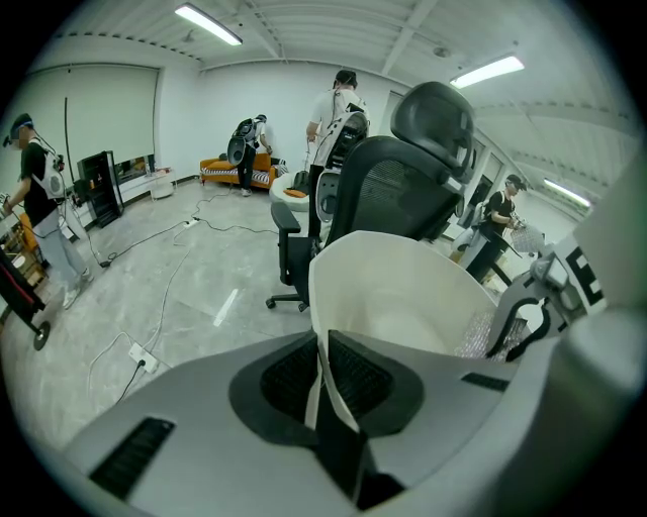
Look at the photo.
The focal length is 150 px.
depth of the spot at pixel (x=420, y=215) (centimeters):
42.5
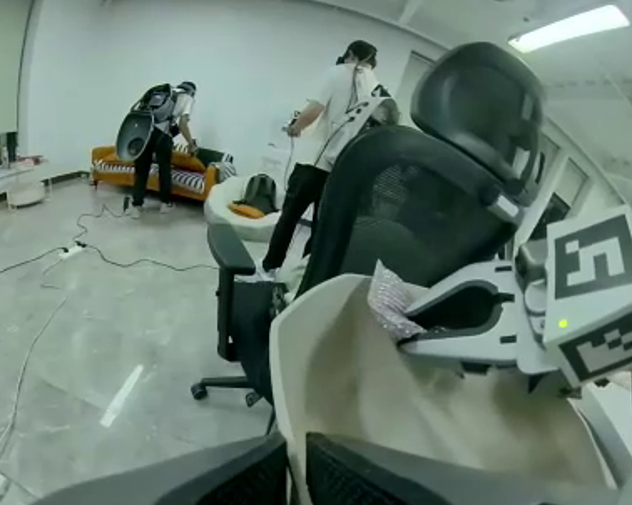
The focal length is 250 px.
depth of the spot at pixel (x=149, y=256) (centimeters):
166.4
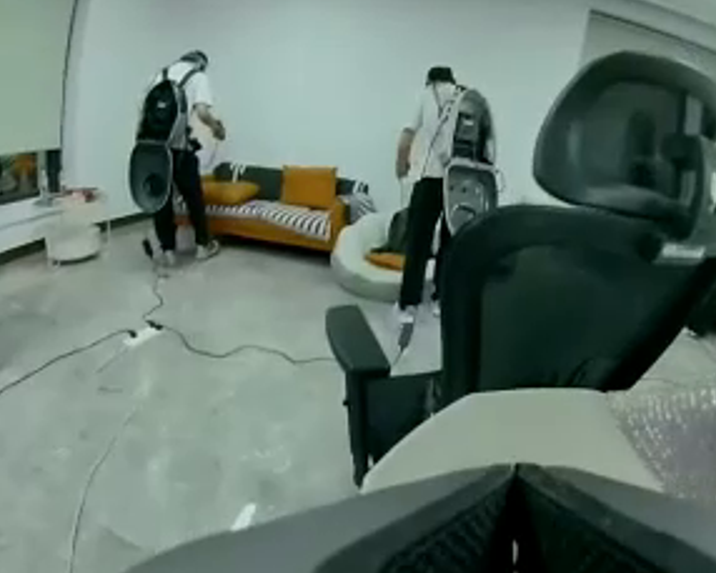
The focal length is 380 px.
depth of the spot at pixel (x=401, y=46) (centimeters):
306.7
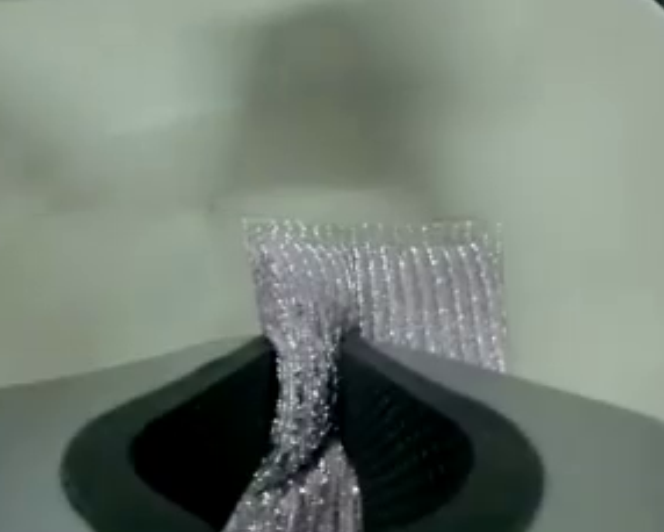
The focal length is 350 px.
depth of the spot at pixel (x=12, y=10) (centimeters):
8.4
